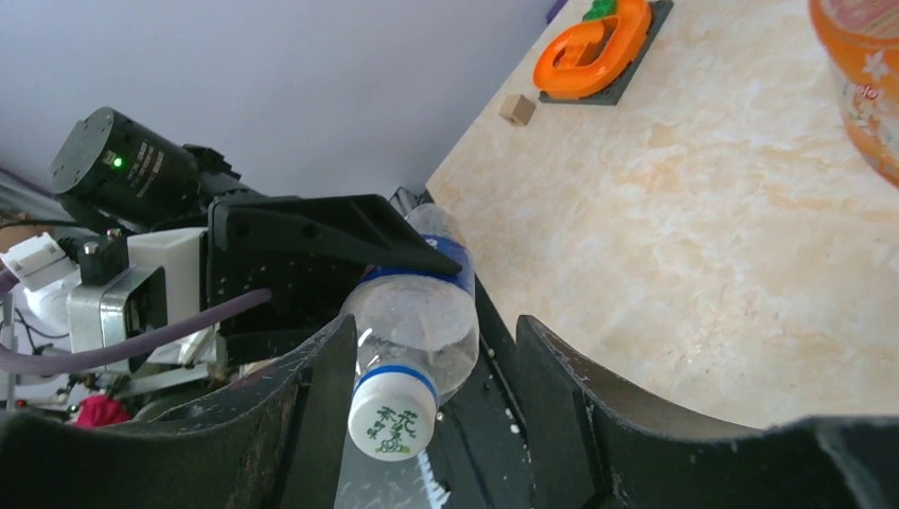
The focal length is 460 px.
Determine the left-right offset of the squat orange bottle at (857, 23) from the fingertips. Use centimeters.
Right 17.8 cm.
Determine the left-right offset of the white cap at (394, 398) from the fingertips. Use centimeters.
Left 1.5 cm.
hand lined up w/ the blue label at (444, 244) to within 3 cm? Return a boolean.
False
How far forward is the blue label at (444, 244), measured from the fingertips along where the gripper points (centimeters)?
10.6 cm.
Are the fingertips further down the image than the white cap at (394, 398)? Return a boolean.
False.
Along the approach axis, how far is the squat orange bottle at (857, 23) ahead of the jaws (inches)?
4.7 in.
